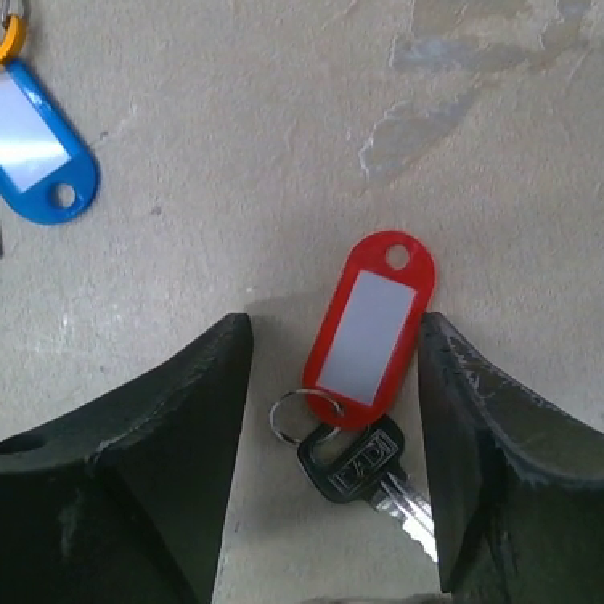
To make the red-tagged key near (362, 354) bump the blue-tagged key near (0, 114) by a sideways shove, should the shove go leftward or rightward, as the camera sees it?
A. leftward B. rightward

A. leftward

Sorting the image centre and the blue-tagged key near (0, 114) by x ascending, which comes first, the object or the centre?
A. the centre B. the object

B. the object

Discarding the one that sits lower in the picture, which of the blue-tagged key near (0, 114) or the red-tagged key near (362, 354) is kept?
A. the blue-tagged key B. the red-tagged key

A. the blue-tagged key

